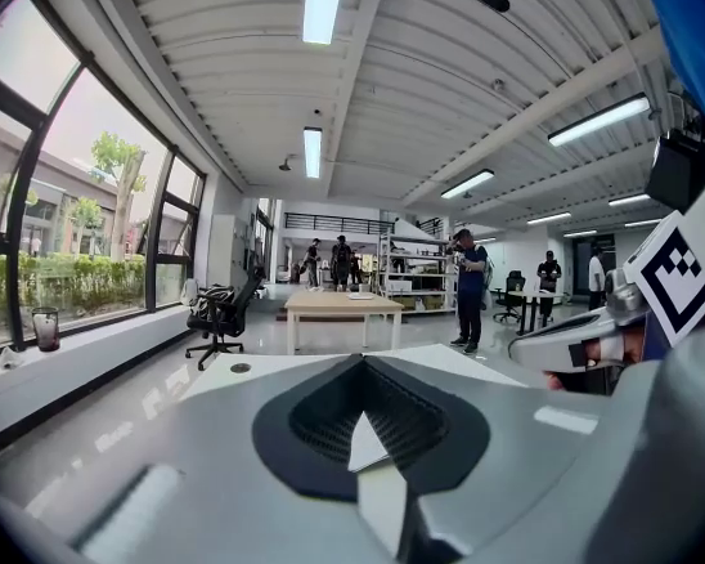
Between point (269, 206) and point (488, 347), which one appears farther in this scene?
point (269, 206)

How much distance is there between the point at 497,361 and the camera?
81.68 inches

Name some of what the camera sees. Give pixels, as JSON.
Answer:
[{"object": "wooden table", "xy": [342, 301]}]

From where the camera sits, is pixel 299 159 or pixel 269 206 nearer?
pixel 299 159

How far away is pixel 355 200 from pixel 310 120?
260.1cm

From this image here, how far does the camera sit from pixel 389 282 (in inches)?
159.25

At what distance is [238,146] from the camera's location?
236.3cm

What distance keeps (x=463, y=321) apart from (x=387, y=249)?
212.8 cm

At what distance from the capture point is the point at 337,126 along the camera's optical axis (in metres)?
1.85

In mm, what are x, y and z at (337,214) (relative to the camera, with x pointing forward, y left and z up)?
(5380, 437, 1949)

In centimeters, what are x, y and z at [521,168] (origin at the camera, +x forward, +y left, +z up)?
(233.8, -293.4, 190.3)

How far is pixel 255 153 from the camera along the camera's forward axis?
104.04 inches

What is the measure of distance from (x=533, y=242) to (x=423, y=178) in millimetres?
3871

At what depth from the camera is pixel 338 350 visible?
2.46 meters

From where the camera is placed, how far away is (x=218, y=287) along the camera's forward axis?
190.0 cm

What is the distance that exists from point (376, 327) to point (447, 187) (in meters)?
3.19

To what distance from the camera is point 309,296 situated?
6.431 feet

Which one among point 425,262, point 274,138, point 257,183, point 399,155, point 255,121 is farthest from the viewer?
point 425,262
